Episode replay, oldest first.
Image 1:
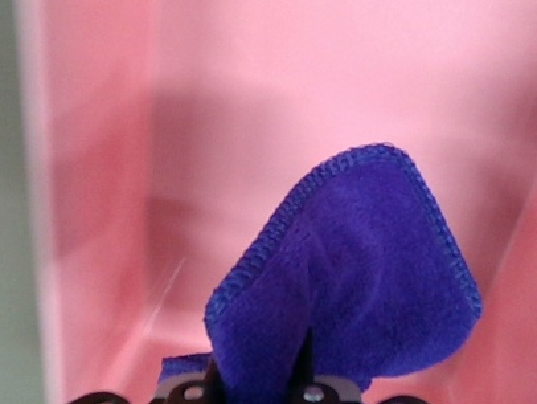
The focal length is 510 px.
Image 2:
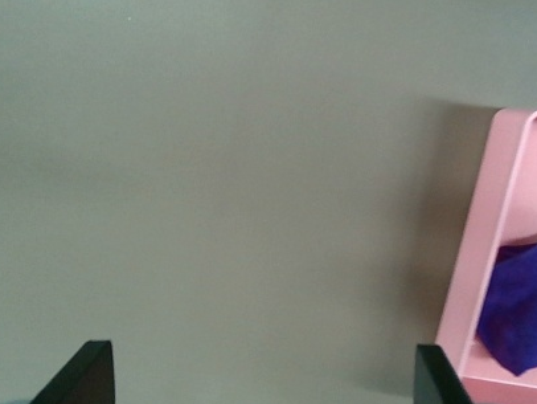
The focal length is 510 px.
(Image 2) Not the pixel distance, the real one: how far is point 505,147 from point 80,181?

42.1 cm

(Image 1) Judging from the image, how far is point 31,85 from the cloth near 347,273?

22.4 cm

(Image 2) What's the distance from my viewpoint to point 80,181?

54.7 cm

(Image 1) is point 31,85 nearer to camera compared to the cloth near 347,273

no

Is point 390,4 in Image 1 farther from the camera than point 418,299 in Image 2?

no

